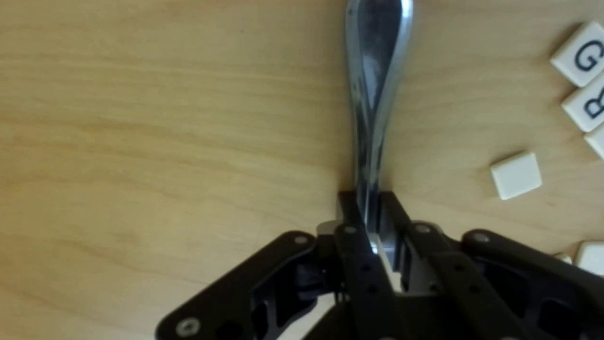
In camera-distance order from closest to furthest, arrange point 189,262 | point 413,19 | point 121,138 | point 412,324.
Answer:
point 412,324 < point 413,19 < point 121,138 < point 189,262

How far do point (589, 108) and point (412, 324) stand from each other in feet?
0.43

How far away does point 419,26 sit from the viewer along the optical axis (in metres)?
0.14

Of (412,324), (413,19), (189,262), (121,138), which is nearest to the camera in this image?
(412,324)

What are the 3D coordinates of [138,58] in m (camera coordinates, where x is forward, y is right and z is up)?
(0.145, -0.067, 0.046)

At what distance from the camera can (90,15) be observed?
0.14 metres

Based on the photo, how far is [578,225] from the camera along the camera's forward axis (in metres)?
0.17

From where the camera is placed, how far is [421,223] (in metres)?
0.13

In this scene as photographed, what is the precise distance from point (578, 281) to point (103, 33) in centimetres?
18.4

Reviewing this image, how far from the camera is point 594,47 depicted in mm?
138

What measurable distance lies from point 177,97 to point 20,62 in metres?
0.06

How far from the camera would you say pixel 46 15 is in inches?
5.47

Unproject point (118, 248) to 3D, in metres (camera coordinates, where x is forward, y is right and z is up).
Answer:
(0.185, -0.097, -0.041)

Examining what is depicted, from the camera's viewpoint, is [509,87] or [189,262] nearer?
[509,87]

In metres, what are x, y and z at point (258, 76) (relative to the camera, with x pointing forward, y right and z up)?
(0.147, -0.018, 0.039)

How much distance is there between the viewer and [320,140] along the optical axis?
159 mm

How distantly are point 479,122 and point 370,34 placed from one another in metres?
0.06

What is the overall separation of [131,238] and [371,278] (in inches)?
5.50

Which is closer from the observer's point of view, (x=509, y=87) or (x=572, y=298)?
(x=572, y=298)

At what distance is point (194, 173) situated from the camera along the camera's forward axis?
0.17 meters

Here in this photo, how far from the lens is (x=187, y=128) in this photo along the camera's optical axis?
0.16 m

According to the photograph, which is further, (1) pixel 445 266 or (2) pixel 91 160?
(2) pixel 91 160

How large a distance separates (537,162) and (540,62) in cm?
4.6
